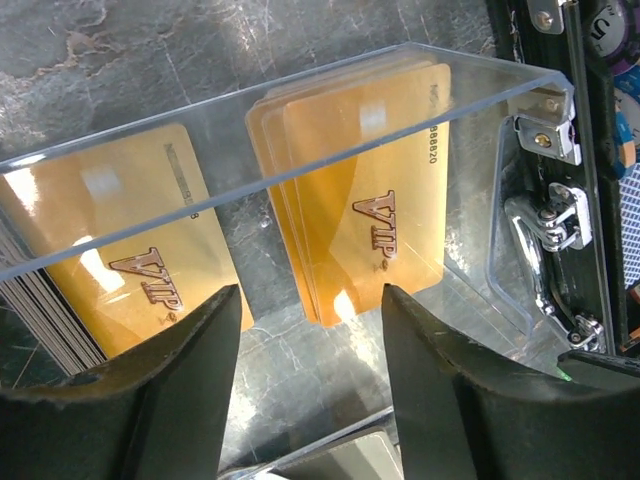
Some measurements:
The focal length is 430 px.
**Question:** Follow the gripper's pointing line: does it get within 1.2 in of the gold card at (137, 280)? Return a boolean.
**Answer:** False

